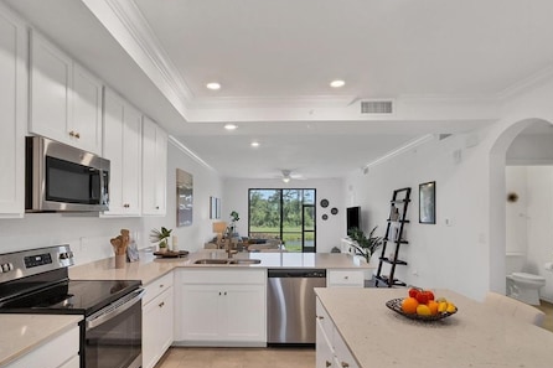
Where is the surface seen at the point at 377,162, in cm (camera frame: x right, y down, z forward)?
(223, -43, 747)

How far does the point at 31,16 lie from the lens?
1674 millimetres

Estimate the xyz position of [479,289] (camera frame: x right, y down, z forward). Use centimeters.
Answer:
(235, 125, 381)

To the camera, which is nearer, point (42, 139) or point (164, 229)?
point (42, 139)

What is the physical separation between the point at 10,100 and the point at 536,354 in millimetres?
2514

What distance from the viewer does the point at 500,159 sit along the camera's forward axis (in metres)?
3.81

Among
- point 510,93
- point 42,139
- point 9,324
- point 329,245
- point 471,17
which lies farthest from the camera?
point 329,245

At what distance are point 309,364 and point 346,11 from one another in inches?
114

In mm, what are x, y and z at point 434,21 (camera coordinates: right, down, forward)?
(1008, -1031, 2261)

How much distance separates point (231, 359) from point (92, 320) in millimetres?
1799

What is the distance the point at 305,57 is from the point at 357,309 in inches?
75.5

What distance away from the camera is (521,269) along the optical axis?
5.62 meters

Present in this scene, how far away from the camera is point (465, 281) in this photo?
4.09m

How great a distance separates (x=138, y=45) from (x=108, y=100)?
56 cm

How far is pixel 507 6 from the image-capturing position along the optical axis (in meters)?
2.14

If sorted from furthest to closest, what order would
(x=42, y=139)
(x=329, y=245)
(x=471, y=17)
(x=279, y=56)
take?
(x=329, y=245) > (x=279, y=56) > (x=471, y=17) > (x=42, y=139)

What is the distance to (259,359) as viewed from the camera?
301 cm

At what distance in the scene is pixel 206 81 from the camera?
307 centimetres

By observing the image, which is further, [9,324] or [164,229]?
[164,229]

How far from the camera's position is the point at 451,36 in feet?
8.03

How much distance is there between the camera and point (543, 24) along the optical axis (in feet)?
7.73

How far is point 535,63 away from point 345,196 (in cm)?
763

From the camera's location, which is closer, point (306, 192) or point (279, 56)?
point (279, 56)
